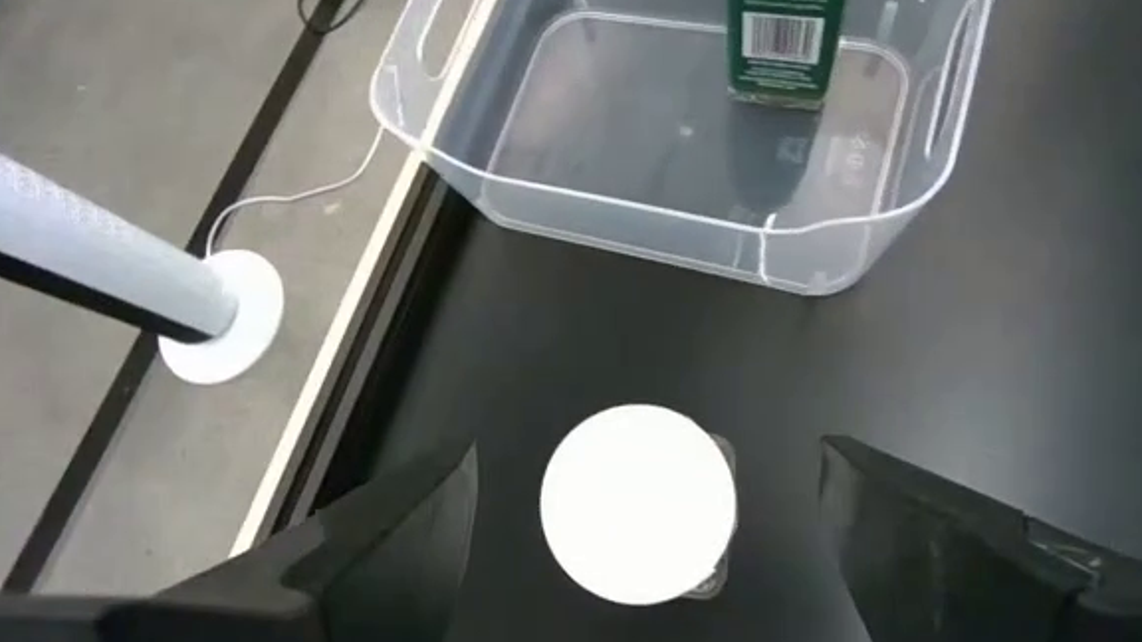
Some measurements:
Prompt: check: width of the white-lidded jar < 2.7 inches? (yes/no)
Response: yes

